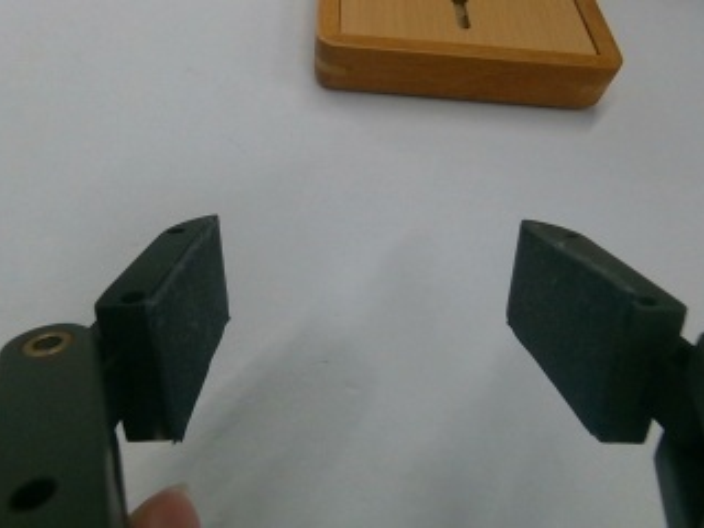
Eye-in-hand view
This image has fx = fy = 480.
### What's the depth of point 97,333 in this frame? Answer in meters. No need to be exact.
0.07 m.

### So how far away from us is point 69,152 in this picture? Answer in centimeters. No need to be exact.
16 cm.

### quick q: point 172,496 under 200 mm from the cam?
Yes.

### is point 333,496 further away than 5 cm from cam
Yes.

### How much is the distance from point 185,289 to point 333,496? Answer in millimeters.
66 mm.

